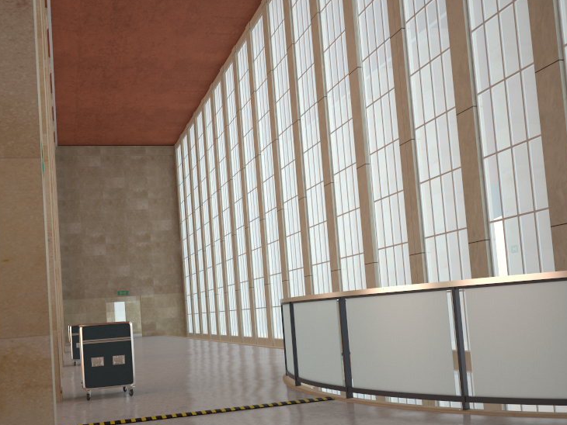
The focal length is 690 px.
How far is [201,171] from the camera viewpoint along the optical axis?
174ft

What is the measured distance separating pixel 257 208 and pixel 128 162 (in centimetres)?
2758

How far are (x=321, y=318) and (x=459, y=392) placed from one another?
29.8 ft

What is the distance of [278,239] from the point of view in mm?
34910

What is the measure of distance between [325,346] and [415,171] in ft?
34.8

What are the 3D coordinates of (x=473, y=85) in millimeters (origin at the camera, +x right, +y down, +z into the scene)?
(4941, -3289, 18329)

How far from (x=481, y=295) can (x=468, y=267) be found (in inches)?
392

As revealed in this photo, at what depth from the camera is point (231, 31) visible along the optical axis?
39482 millimetres

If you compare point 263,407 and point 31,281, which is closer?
point 31,281

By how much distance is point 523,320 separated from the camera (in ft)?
28.6

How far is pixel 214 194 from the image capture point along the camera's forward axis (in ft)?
160

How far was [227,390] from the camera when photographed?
44.6ft

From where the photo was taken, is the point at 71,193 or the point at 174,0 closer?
the point at 174,0

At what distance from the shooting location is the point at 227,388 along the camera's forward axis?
14.0 meters

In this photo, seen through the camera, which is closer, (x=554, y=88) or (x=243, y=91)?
(x=554, y=88)

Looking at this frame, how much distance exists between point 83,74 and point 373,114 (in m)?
26.1

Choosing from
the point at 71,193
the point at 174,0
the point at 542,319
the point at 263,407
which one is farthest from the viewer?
the point at 71,193

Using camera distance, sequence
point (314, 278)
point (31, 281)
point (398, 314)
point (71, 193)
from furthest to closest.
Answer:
point (71, 193)
point (314, 278)
point (398, 314)
point (31, 281)

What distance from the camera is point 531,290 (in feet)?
28.5

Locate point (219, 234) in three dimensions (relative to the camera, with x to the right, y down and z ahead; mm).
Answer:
(-4456, 1546, 47673)

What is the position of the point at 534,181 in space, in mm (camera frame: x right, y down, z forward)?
(5808, -697, 16145)

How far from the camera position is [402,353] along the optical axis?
9.99 m

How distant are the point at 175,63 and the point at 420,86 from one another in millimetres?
25671
